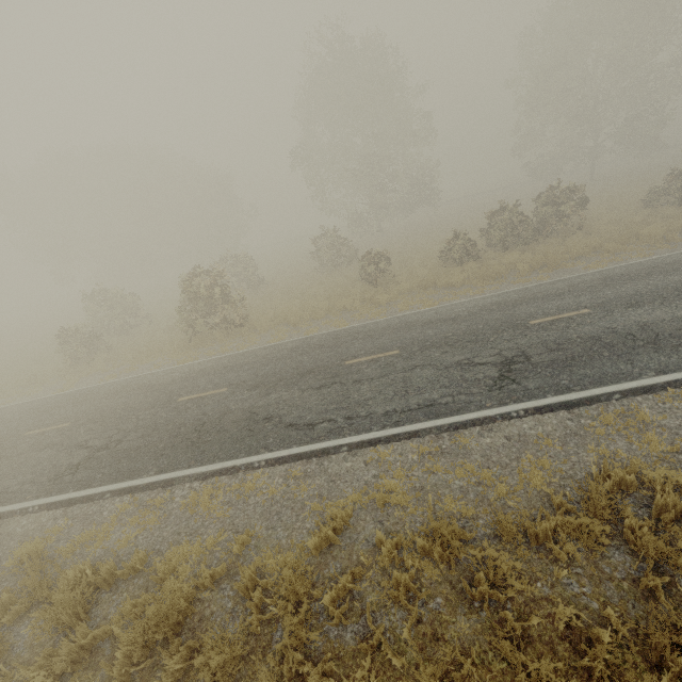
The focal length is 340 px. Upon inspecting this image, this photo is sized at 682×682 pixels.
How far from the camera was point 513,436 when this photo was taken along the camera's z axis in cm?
688

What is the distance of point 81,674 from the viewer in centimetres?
489

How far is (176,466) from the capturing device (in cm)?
841

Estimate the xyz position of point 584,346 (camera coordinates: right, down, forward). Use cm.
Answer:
(623, 15, 872)

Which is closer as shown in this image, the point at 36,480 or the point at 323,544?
the point at 323,544

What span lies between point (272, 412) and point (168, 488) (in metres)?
2.96

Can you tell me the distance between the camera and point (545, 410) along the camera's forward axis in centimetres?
723

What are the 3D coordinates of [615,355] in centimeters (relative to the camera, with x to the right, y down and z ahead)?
(654, 34, 813)

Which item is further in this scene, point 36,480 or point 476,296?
point 476,296

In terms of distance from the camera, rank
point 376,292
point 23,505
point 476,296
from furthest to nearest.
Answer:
point 376,292 > point 476,296 > point 23,505

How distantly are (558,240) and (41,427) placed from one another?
24.8 meters

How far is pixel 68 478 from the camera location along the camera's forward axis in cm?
901

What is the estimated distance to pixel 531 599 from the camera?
4391mm

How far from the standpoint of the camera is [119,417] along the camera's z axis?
11.5m

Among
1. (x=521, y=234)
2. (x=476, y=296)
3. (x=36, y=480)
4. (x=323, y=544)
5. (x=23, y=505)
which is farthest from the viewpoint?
(x=521, y=234)

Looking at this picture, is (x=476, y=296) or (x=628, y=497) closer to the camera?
(x=628, y=497)

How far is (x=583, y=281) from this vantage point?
12578 millimetres

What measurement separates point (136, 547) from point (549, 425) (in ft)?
27.9
